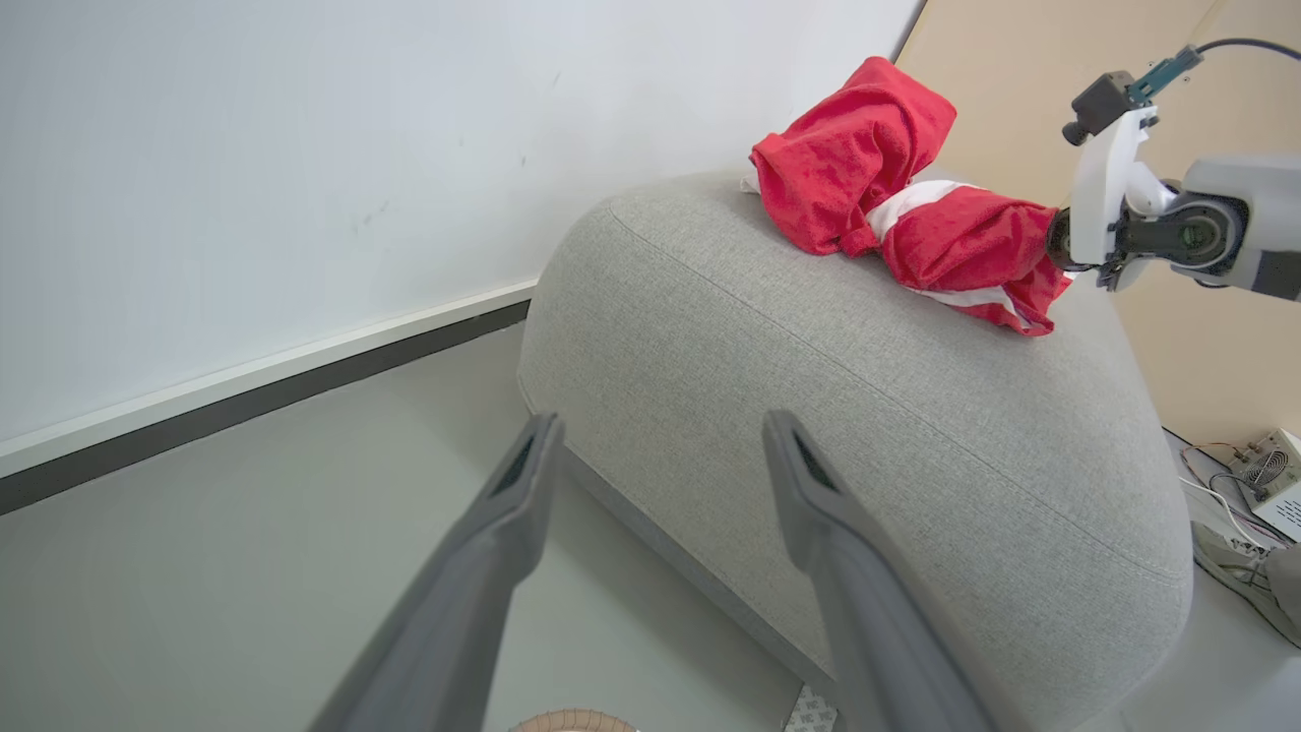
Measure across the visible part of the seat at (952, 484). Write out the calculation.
Actual span ≈ 53.2 cm
Endpoints: (521, 351), (1189, 558)
Apparent span = √((1189 - 521)² + (558 - 351)²) = 699 px
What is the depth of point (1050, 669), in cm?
30.2
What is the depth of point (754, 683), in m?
0.49
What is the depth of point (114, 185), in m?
0.33
